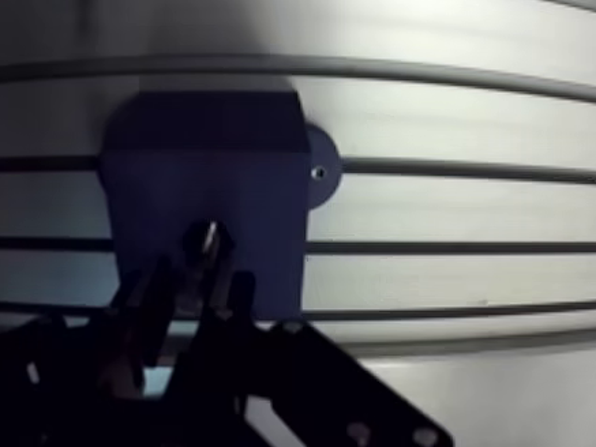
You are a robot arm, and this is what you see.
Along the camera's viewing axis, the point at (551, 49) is 233 millimetres out.
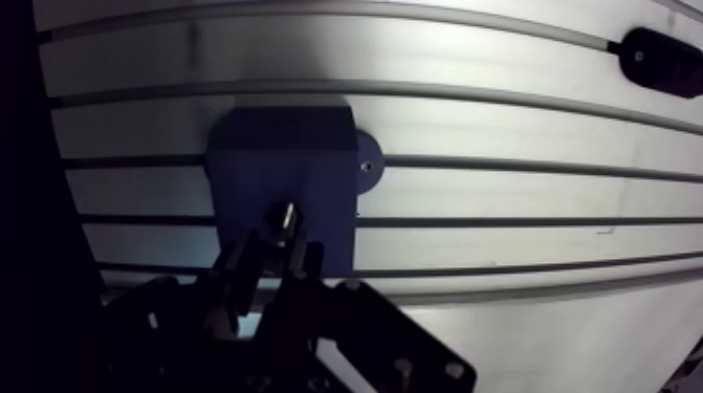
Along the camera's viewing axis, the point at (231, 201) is 199 millimetres out.
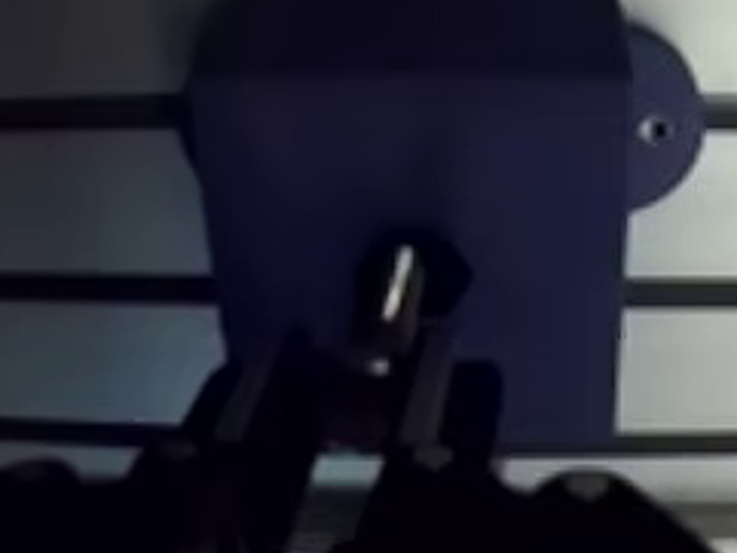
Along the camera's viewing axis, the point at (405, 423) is 152 millimetres out.
